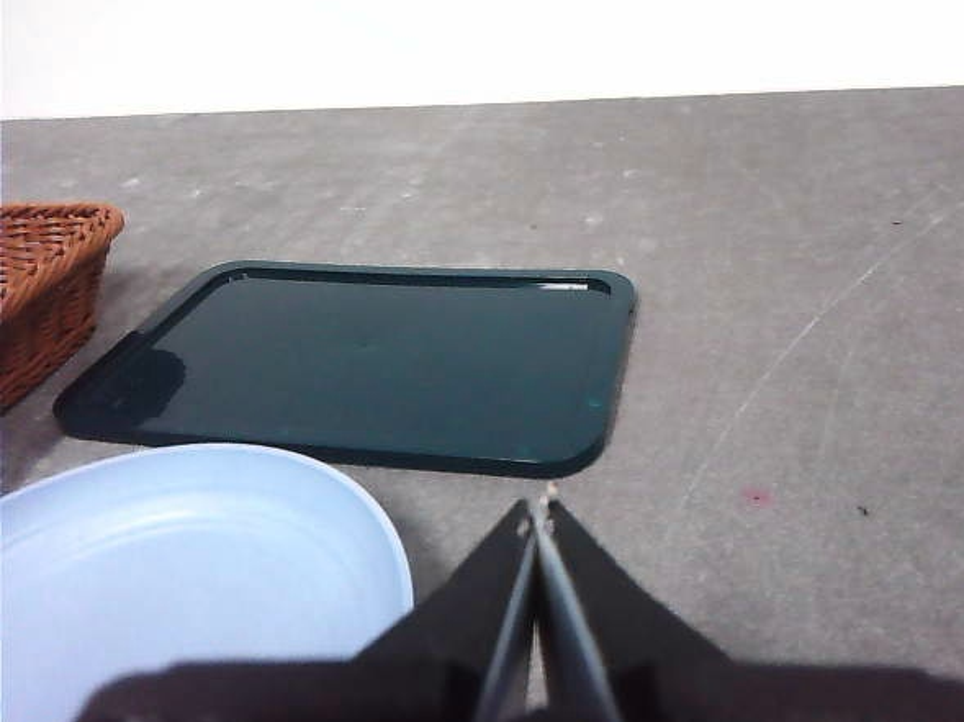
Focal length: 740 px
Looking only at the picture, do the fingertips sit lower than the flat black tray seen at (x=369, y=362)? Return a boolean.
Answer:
true
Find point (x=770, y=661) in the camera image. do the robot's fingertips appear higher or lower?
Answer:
higher
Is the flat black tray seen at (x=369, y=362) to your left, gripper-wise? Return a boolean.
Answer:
true
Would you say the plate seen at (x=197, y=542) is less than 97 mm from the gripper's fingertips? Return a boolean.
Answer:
false
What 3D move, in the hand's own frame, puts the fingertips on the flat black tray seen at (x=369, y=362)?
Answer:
84 mm left, 54 mm down and 239 mm forward
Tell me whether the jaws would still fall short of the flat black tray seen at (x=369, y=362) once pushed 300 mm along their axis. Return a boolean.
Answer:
false
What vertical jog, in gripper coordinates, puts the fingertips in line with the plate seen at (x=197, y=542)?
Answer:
91 mm down
